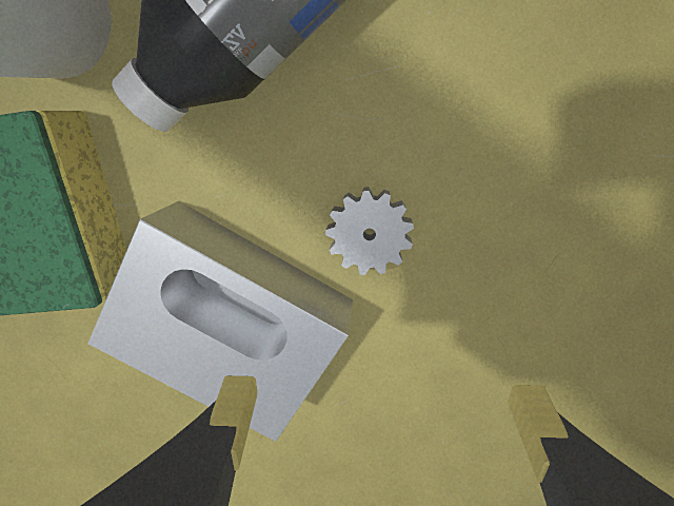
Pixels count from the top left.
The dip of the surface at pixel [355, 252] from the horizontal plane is 0°.
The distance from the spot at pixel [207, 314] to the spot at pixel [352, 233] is 90 millimeters.
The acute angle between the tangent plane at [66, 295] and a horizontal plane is 0°.
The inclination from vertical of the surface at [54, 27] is 2°.
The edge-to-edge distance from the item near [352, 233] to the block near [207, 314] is 19 millimeters.
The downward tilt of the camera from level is 71°.
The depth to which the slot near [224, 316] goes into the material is 38 millimeters.
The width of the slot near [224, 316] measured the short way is 29 millimeters.
